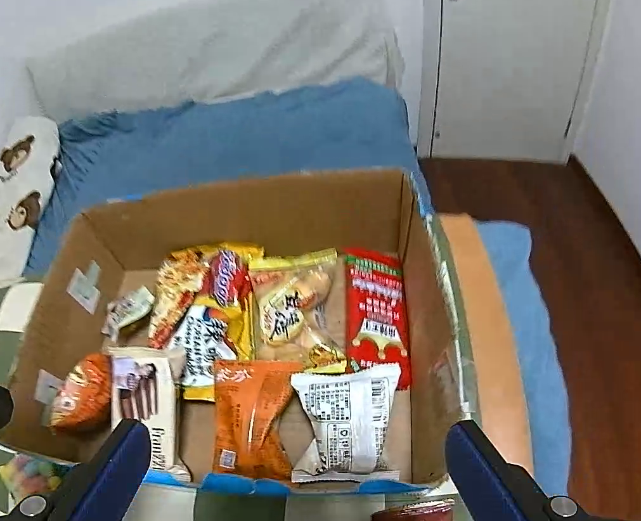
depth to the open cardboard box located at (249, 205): 34.7 centimetres
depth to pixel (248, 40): 131.3 centimetres
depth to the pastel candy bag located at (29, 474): 26.2 centimetres
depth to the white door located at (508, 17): 126.6 centimetres
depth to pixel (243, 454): 25.2 centimetres
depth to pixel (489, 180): 174.6 centimetres
